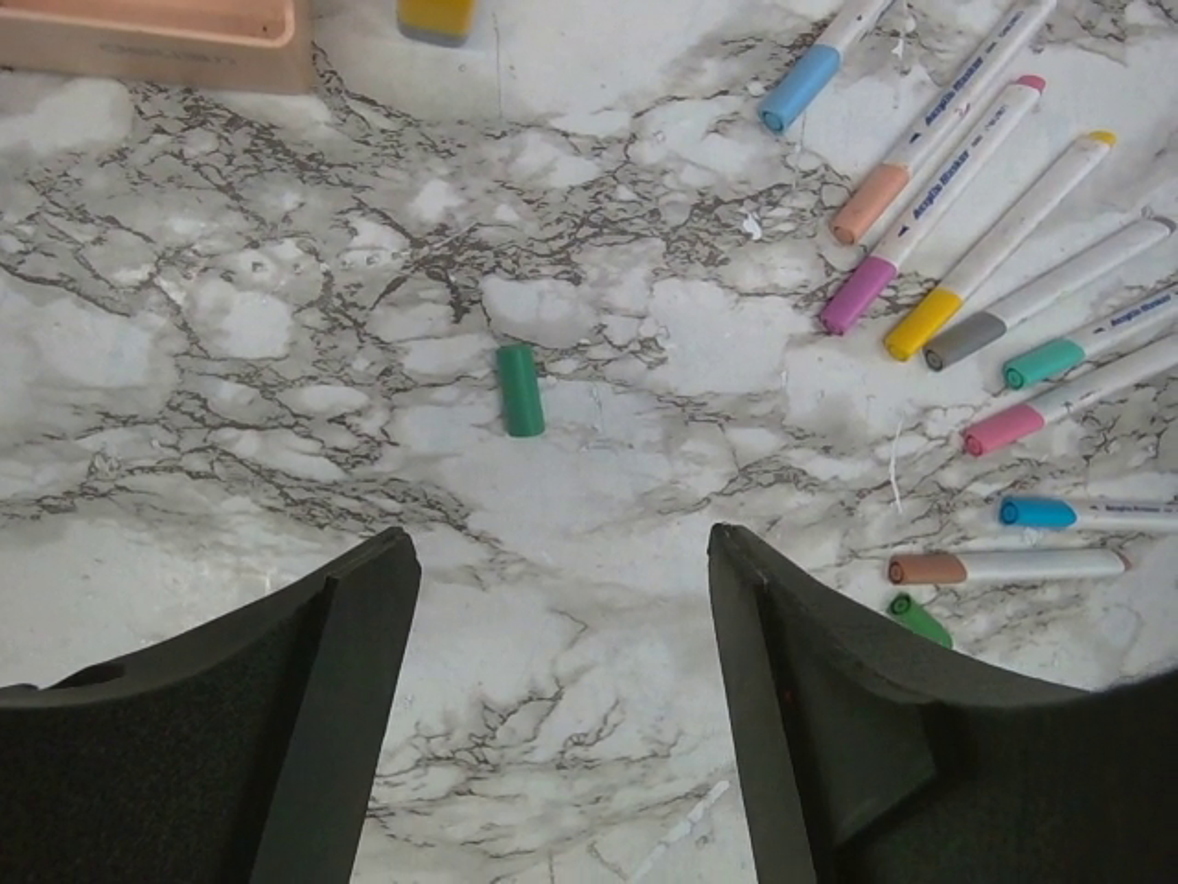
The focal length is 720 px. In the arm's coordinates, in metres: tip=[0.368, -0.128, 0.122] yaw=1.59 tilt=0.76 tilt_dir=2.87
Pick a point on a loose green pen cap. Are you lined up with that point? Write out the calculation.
Loose green pen cap: at (521, 391)
Where the gripper would land if lowered vertically: (493, 460)
Gap right in the image ~ 0.008 m
Gap up in the image ~ 0.024 m
Image right, in the arm's axes = (cos(yaw), sin(yaw)) = (cos(1.59), sin(1.59)) = (-0.019, 1.000)
Image up, in the arm's axes = (-sin(yaw), cos(yaw)) = (-1.000, -0.019)
Move = gap right * image right + gap up * image up = 0.008 * (-0.019, 1.000) + 0.024 * (-1.000, -0.019) = (-0.024, 0.008) m
Target = tip + move = (0.368, -0.128) + (-0.024, 0.008) = (0.344, -0.120) m
Length of the move = sqrt((-0.024)**2 + 0.008**2) = 0.025 m
Lined up (within 0.02 m)? 0.025 >= 0.02, so no
